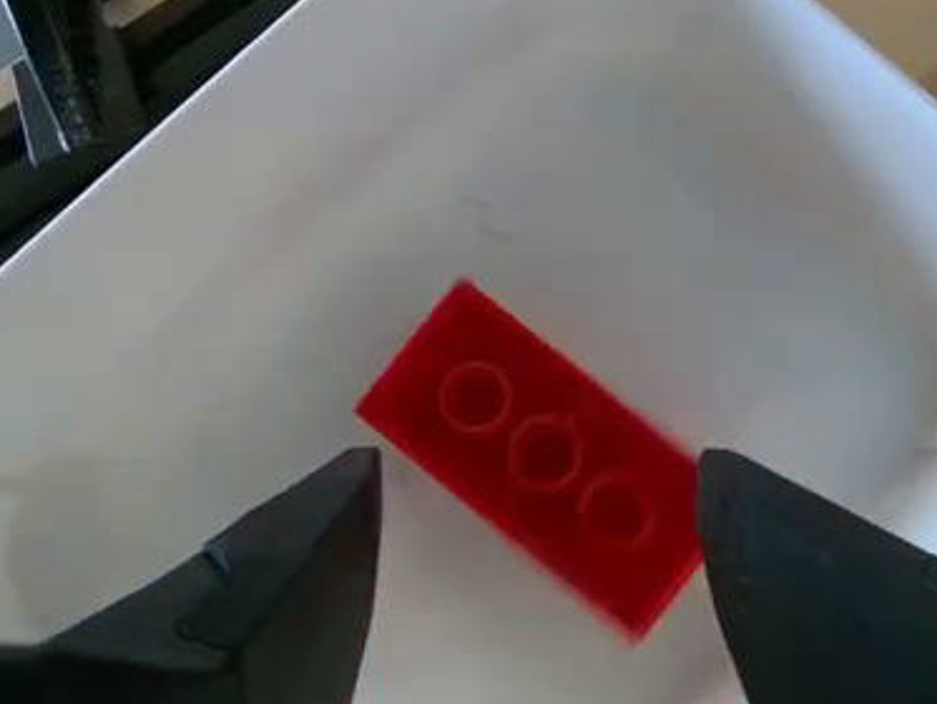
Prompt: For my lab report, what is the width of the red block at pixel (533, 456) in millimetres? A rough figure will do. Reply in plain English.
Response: About 30 mm across.

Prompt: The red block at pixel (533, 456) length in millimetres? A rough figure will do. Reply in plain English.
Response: It's 64 mm long.

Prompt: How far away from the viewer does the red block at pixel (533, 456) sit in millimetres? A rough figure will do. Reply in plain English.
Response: About 141 mm from the camera.

